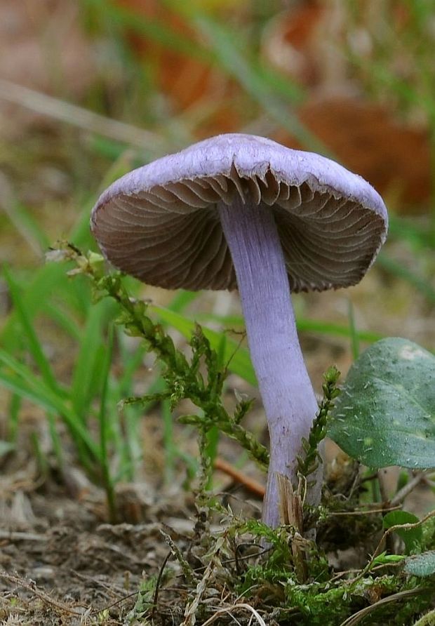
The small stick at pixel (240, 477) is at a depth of 12.1cm.
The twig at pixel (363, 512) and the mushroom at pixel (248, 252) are 2.6cm apart.
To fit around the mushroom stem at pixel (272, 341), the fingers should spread 0.4cm.
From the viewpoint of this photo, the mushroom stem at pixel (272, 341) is 10.4cm away.
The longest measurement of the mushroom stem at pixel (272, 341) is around 3.0cm.
